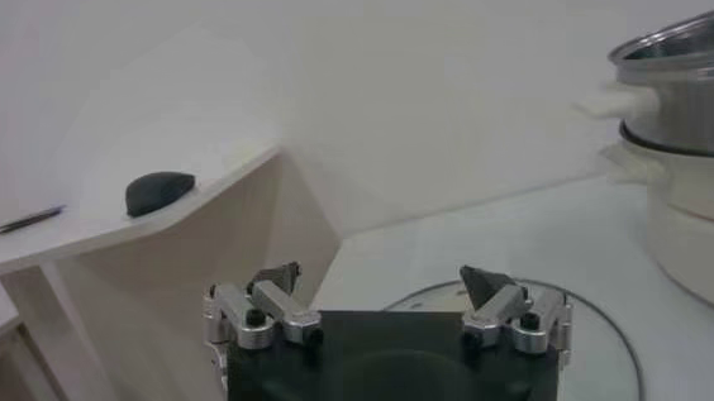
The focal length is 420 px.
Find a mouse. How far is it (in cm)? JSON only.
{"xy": [158, 187], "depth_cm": 49.5}
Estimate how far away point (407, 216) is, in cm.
75.8
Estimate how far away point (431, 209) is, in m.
0.75
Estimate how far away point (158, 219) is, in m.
0.46
